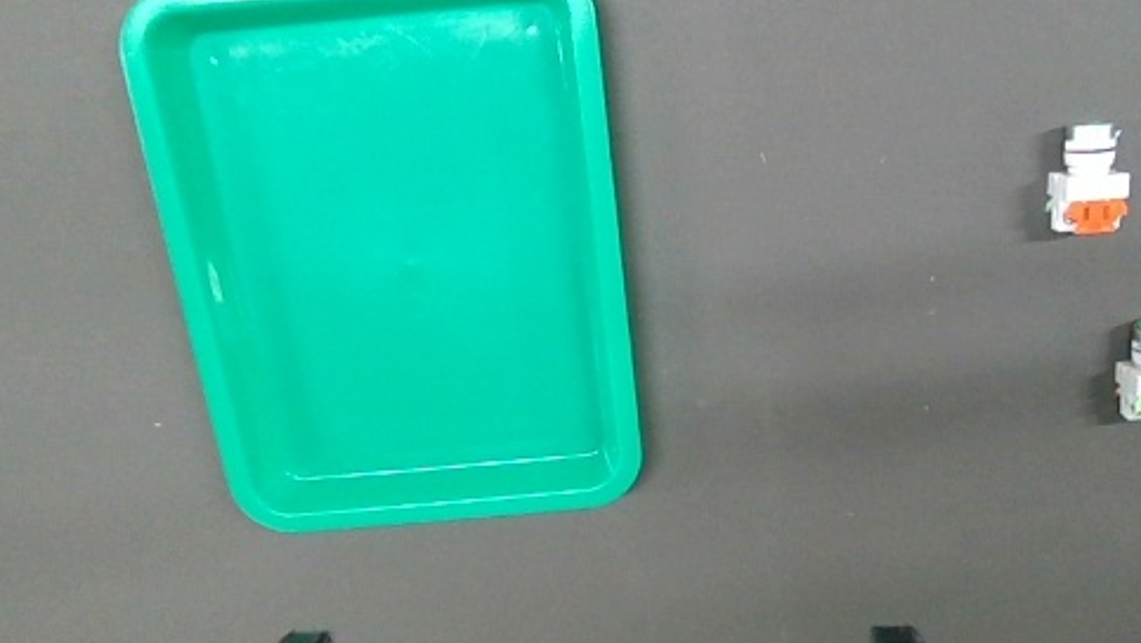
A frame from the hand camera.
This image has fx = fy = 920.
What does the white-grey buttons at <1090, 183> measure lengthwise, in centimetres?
6.4 cm, roughly.
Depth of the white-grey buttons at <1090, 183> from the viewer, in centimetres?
Roughly 53.3 cm from the viewpoint.
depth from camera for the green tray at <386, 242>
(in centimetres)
Looks like 56.2 cm.
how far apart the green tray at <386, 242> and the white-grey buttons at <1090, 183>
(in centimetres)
Around 42.2 cm, point to point.
